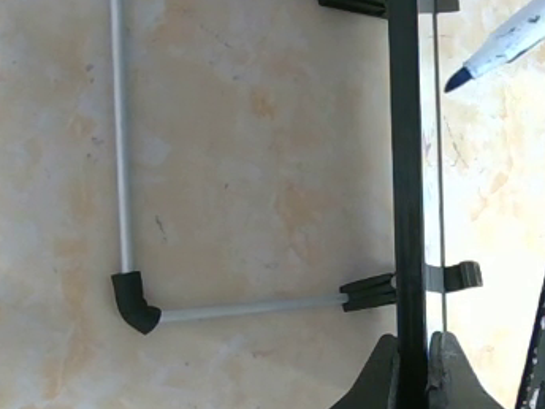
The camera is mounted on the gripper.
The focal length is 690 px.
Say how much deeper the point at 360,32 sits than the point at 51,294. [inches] roughly 3.1 in
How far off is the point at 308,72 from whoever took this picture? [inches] roughly 13.1 in
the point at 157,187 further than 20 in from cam no
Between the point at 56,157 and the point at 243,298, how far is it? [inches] roughly 3.6 in
